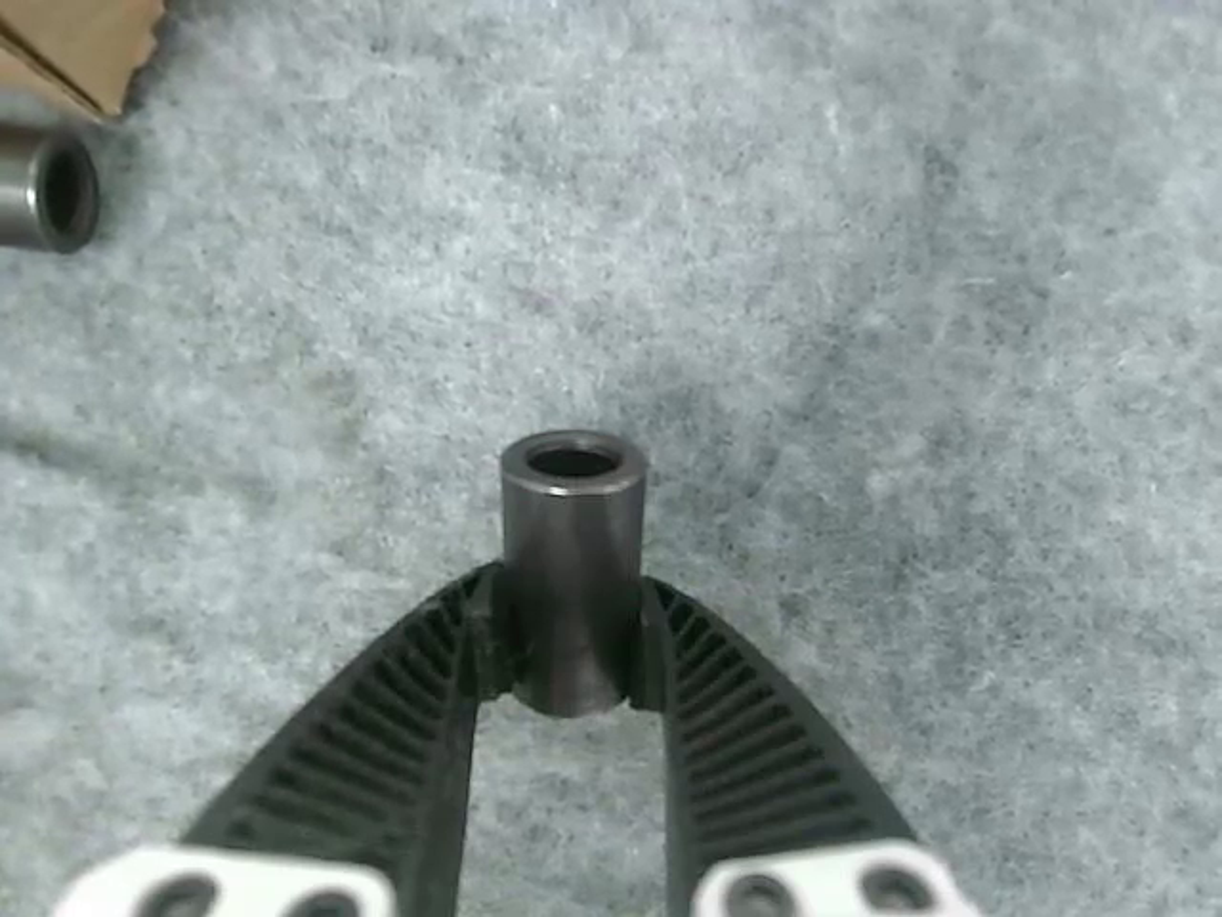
The real width of the black sleeve at <569, 554> is roughly 0.018 m.
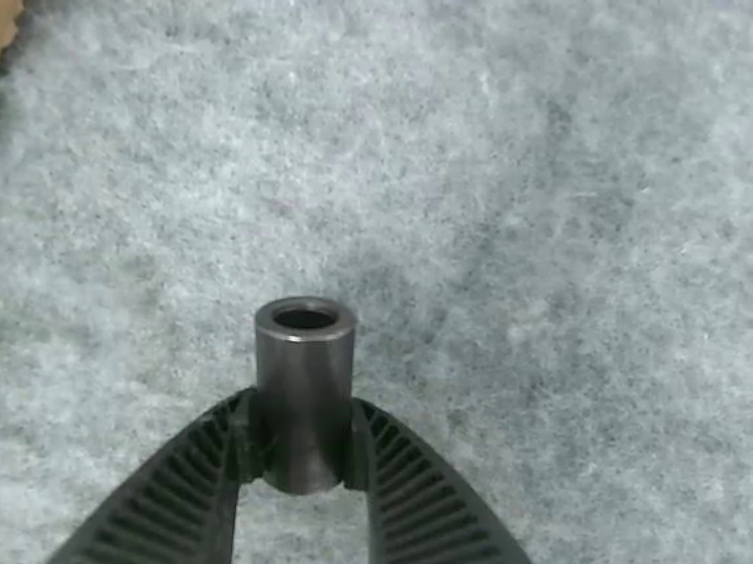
The real width of the dark sleeve at <301, 376> is roughly 0.018 m.
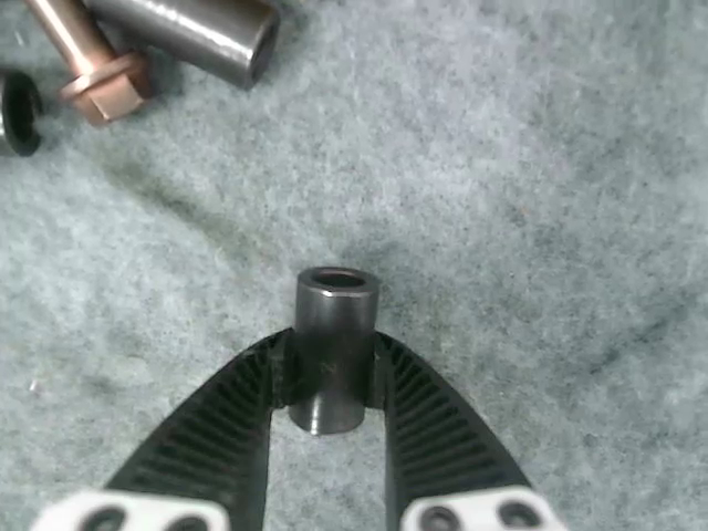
The real width of the dark cylindrical metal sleeve at <337, 315> is roughly 0.017 m.
